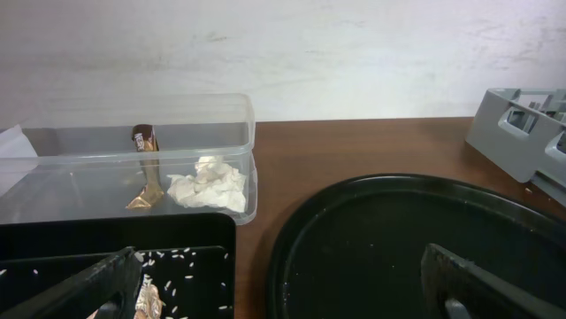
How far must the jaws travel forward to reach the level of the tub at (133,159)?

About 7.2 in.

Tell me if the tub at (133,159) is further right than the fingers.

No.

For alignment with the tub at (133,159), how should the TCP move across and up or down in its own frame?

Left 5.8 in, down 2.0 in.

